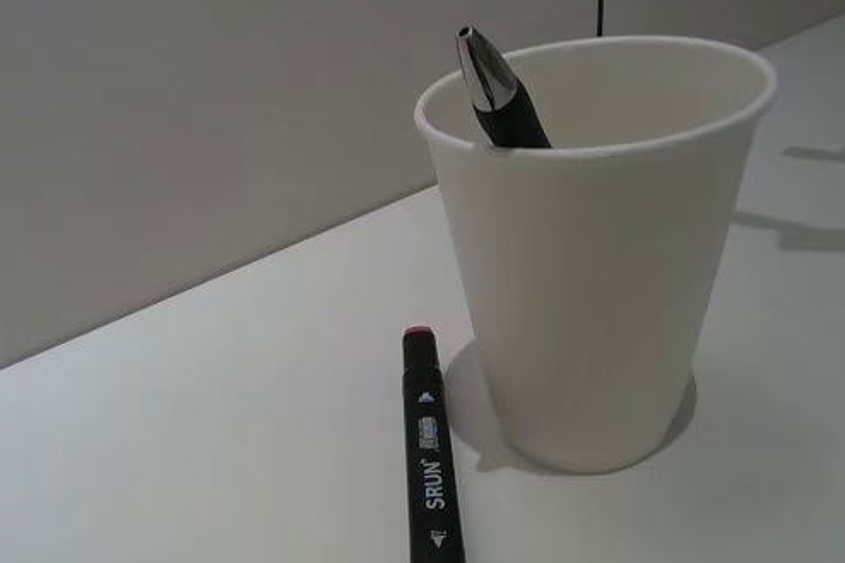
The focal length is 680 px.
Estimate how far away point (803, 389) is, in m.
0.247
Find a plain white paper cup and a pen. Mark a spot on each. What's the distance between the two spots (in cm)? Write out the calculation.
Plain white paper cup: pixel (590, 240), depth ~ 15.7 cm
Pen: pixel (503, 106), depth ~ 14.0 cm
Gap in the image plane ~ 3.3 cm
Depth gap = 15.7 - 14.0 = 1.7 cm
Total distance = sqrt(gap in the image plane**2 + depth gap**2) = sqrt(3.3**2 + 1.7**2) = 3.7 cm
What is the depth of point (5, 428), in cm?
28.4
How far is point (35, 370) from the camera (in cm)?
31.5
